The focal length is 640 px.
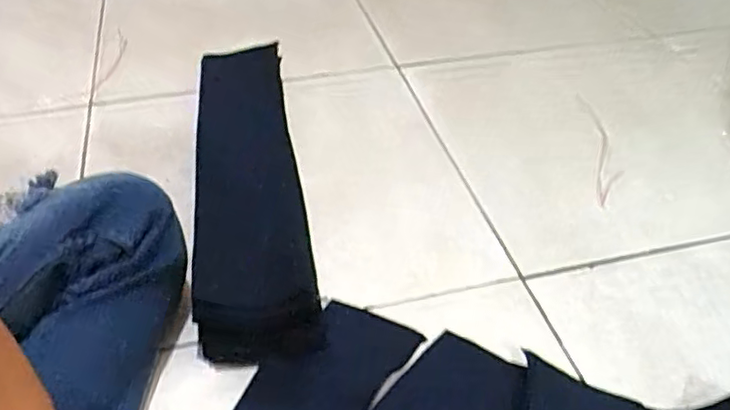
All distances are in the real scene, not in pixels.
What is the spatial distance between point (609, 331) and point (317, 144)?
0.36 meters

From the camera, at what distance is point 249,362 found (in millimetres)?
507

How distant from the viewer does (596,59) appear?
883mm

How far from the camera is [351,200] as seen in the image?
660 mm

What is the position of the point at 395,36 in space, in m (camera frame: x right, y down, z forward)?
(0.064, -0.354, 1.335)

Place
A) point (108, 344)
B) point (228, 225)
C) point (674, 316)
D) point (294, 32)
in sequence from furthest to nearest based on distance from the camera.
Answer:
point (294, 32) → point (228, 225) → point (674, 316) → point (108, 344)

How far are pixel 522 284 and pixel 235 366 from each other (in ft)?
0.84

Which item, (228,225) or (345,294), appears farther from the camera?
(228,225)

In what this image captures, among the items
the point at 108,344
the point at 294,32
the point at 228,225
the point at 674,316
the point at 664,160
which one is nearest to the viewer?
the point at 108,344

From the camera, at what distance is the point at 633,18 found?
0.94 metres

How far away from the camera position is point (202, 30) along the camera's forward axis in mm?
1219

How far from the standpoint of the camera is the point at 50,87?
2.736 feet

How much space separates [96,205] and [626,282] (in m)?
0.45

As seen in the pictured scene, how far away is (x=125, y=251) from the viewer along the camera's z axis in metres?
0.45

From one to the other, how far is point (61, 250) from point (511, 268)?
1.223ft

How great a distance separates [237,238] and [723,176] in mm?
529

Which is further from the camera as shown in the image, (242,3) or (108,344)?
(242,3)

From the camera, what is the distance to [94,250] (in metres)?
0.44

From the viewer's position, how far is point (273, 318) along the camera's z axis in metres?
0.53

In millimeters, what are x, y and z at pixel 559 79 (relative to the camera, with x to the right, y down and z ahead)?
(257, -166, 842)

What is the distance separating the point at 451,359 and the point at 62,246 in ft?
0.98

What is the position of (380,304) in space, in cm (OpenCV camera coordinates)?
(1.3, 8.6, 54.8)

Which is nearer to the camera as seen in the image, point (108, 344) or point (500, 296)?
point (108, 344)
